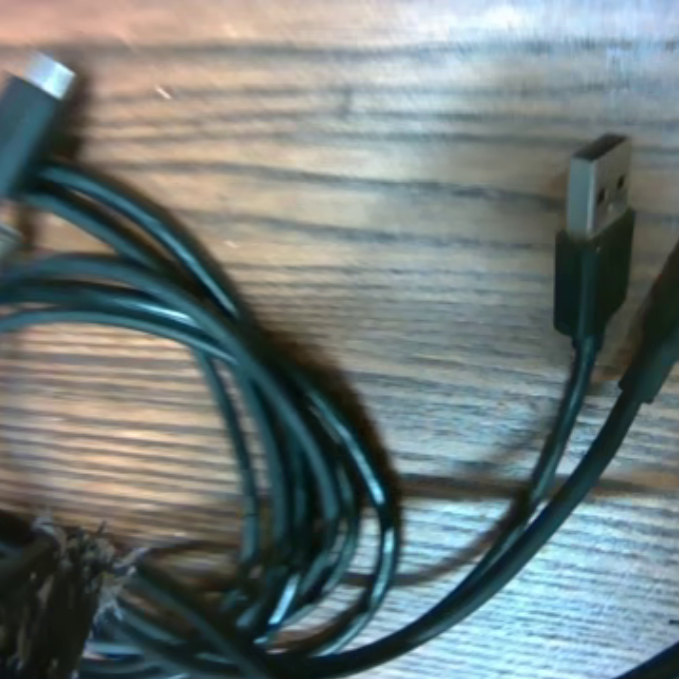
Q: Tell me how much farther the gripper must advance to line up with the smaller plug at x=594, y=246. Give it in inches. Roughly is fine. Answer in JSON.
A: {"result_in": 1}
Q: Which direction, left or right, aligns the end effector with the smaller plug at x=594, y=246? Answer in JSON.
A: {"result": "right"}
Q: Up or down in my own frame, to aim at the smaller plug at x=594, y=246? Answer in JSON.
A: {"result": "up"}
